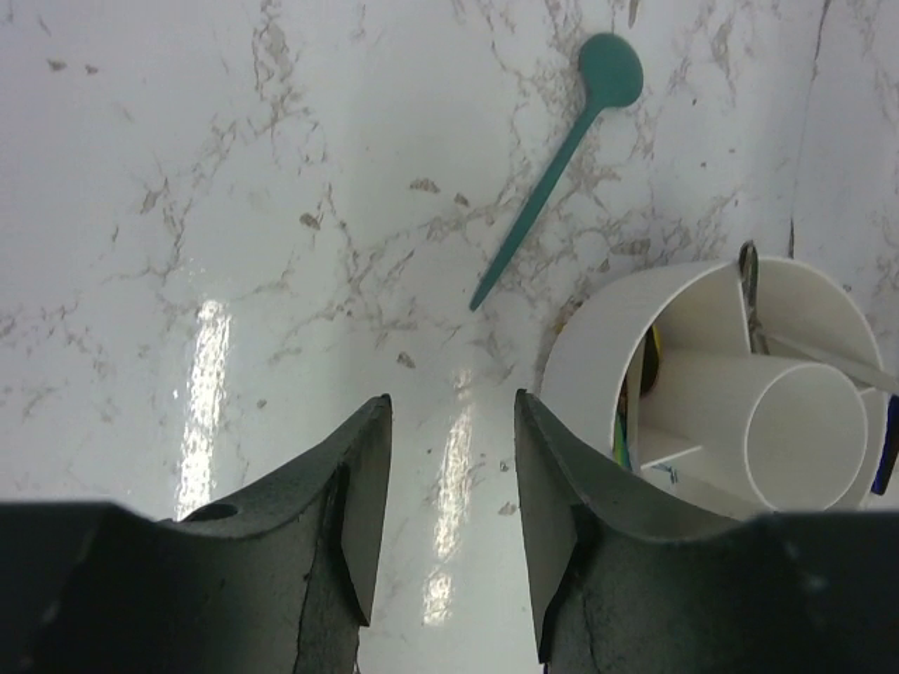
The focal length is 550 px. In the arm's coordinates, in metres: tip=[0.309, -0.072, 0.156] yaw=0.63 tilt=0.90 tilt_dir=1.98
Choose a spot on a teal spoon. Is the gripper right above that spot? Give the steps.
Teal spoon: pixel (610, 66)
Where the gripper would land: (379, 372)
Gap right in the image ≈ 0.127 m
Gap up in the image ≈ 0.170 m
Image right, in the arm's axes = (cos(yaw), sin(yaw)) = (cos(0.63), sin(0.63)) = (0.808, 0.589)
Image up, in the arm's axes = (-sin(yaw), cos(yaw)) = (-0.589, 0.808)
Move = gap right × image right + gap up × image up = 0.127 × (0.808, 0.589) + 0.170 × (-0.589, 0.808) = (0.002, 0.212) m
Target = tip + move = (0.309, -0.072) + (0.002, 0.212) = (0.311, 0.140) m
Length of the move = √(0.002² + 0.212²) = 0.212 m
Lined up (within 0.02 m)? 0.212 ≥ 0.02, so no
